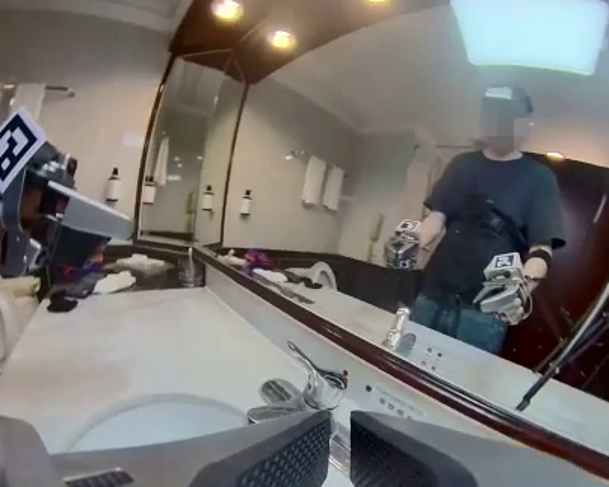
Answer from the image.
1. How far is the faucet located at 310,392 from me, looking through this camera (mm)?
Approx. 255 mm
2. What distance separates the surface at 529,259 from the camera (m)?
Approx. 0.510 m
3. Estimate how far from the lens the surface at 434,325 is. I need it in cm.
Approx. 78.0 cm
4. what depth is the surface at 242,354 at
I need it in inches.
Approx. 18.7 in
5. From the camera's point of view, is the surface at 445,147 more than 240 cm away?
No
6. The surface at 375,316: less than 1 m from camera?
Yes
